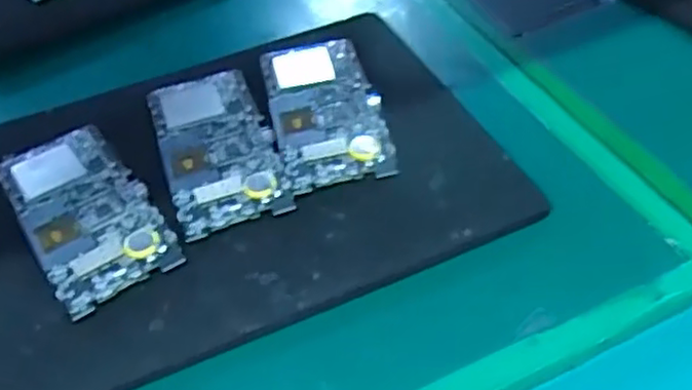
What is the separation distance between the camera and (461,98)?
506mm

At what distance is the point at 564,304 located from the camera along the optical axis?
0.394 meters

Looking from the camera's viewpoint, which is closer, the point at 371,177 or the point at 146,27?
the point at 371,177

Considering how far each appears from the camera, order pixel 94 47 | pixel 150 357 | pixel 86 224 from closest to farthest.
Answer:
1. pixel 150 357
2. pixel 86 224
3. pixel 94 47

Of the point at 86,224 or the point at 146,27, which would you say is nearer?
the point at 86,224

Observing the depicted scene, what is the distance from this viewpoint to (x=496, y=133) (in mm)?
473

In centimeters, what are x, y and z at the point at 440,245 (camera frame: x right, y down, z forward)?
(5.7, 3.1, 42.2)

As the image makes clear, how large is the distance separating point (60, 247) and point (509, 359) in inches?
10.56

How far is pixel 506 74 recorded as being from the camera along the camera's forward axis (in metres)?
0.532

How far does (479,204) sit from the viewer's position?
0.437 meters

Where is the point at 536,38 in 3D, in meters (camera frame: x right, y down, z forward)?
(0.153, -0.126, 0.561)

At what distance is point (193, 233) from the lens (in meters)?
0.421

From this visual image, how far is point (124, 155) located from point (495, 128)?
0.830 feet

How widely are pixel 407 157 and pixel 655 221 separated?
0.518 ft

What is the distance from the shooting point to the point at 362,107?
1.623ft

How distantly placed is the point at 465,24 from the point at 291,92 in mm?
168

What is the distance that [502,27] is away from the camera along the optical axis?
57.3 centimetres

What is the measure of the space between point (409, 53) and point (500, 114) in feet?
0.326

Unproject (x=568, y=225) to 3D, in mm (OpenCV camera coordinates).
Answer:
(136, 18, 426)

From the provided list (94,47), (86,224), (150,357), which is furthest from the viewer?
(94,47)

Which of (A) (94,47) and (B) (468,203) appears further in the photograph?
(A) (94,47)

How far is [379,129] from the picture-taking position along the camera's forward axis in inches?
18.79

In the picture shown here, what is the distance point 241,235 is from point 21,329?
0.439 ft
